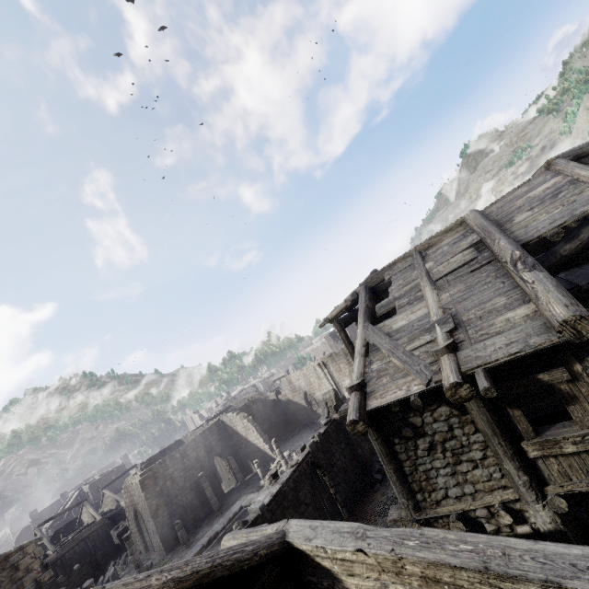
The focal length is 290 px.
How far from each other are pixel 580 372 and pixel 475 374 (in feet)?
6.01

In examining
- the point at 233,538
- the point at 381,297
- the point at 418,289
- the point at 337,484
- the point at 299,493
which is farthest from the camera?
the point at 337,484

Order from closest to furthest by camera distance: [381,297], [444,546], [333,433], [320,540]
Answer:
[444,546]
[320,540]
[381,297]
[333,433]

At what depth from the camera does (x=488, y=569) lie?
103 inches

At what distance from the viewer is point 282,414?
41844 mm

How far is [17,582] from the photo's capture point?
1544 cm

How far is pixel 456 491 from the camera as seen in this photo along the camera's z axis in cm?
681

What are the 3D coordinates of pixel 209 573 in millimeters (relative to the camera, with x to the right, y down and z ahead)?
(-1111, 3644, 3842)

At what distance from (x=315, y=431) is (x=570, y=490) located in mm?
31227

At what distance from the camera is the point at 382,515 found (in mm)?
14375

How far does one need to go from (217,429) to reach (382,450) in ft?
102

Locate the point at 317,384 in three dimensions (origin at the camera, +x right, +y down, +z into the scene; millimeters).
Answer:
(3041, 11626, 38156)

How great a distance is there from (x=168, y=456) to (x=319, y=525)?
30607 mm

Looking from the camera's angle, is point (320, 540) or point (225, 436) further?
point (225, 436)

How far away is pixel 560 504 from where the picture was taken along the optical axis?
18.8 feet

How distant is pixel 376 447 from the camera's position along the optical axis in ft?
25.0

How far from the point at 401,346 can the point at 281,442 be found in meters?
35.6

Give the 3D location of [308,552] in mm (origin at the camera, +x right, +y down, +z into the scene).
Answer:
(206, 3729, 4254)

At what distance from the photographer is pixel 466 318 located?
23.0ft

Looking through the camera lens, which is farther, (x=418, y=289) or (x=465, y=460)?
(x=418, y=289)

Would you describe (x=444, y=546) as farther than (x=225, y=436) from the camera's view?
No

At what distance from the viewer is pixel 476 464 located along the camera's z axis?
6.55 metres

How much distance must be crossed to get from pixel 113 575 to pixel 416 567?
3536 centimetres
